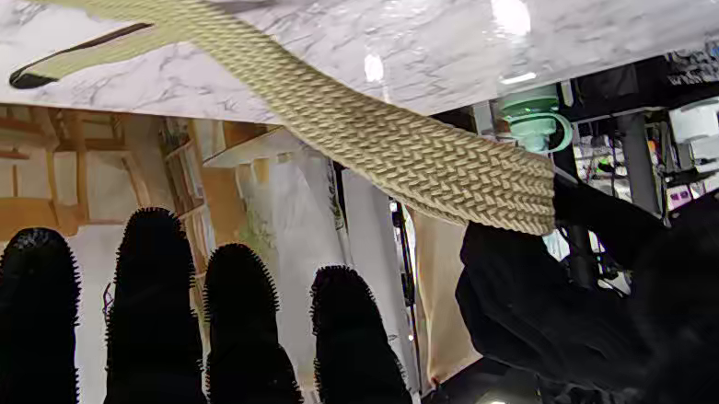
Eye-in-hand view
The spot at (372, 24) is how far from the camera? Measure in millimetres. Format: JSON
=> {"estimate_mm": 433}
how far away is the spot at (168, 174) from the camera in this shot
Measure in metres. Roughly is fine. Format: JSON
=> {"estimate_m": 0.87}
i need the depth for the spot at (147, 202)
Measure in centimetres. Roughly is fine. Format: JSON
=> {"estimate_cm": 80}
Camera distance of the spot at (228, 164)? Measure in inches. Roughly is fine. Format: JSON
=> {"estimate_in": 42}
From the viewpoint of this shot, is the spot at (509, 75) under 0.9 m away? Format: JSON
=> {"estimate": true}
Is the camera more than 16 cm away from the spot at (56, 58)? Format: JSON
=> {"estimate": true}
